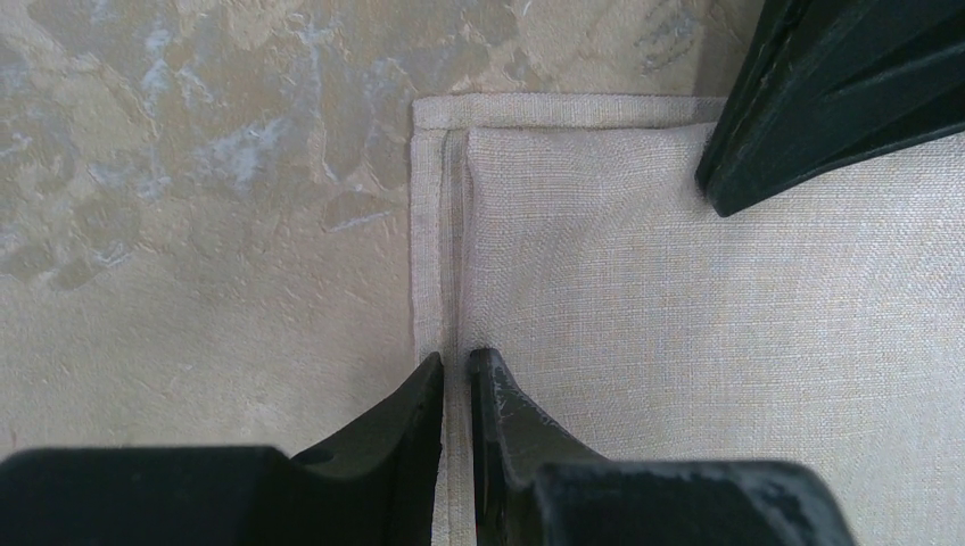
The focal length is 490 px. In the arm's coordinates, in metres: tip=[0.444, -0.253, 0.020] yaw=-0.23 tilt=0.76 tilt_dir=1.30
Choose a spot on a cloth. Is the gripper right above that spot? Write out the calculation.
Cloth: pixel (749, 336)
Where the gripper would land: (464, 358)
Gap right in the picture ≈ 0.093 m
Gap up in the picture ≈ 0.005 m
Picture right, in the arm's axes = (cos(yaw), sin(yaw)) = (cos(-0.23), sin(-0.23)) = (0.974, -0.228)
Picture up, in the arm's axes = (-sin(yaw), cos(yaw)) = (0.228, 0.974)
Move = gap right * picture right + gap up * picture up = 0.093 * (0.974, -0.228) + 0.005 * (0.228, 0.974) = (0.092, -0.016) m
New position = tip + move = (0.444, -0.253) + (0.092, -0.016) = (0.536, -0.269) m
Distance to move = sqrt(0.092^2 + (-0.016)^2) = 0.093 m
Lined up (within 0.02 m)? 0.093 >= 0.02, so no
